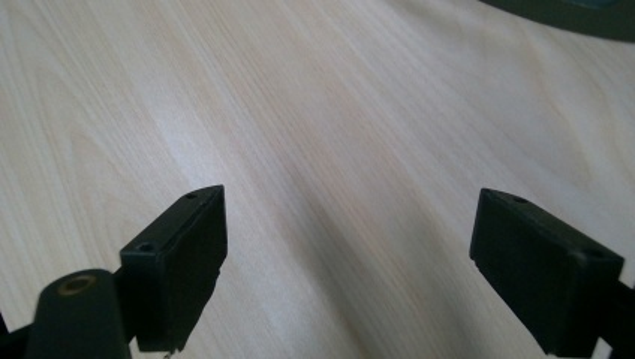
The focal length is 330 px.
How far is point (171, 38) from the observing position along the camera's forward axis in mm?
154

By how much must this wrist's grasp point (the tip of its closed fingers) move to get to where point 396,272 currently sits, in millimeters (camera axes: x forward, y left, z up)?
(14, -22, -30)

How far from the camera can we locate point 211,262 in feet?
0.28

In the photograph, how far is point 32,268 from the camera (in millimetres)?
149

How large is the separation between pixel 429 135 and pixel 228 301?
0.11 m

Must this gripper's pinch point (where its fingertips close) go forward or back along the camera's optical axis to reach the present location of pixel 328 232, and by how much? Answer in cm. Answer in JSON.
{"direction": "forward", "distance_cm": 2.0}

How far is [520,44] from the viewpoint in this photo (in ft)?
0.43

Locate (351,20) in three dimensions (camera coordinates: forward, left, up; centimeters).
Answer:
(14.2, -1.5, 7.0)

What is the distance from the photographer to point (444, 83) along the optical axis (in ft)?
0.43

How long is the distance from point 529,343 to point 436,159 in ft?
0.25

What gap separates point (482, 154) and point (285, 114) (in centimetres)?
8.2

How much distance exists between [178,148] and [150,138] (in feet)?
0.05

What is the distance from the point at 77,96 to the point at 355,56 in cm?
13.5

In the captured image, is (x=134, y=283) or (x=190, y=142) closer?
(x=134, y=283)

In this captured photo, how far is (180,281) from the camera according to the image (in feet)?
0.22

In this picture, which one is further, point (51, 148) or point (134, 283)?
point (51, 148)

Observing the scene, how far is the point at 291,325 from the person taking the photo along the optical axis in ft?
0.43

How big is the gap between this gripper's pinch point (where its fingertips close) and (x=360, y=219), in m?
0.02

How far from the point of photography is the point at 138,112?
0.498 feet

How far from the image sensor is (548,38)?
12.9 centimetres

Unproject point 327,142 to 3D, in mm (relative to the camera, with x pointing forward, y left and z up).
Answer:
(137, -4, 15)

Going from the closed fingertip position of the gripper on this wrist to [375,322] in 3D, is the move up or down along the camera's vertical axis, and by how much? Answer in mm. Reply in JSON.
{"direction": "down", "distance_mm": 49}

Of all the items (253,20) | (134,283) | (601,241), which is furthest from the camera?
(253,20)

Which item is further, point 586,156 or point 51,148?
point 51,148

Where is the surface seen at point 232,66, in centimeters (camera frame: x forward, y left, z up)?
(14.7, 3.8, 5.1)

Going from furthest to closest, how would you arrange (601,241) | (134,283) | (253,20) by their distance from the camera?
(253,20), (601,241), (134,283)

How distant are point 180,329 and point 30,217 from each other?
0.14 meters
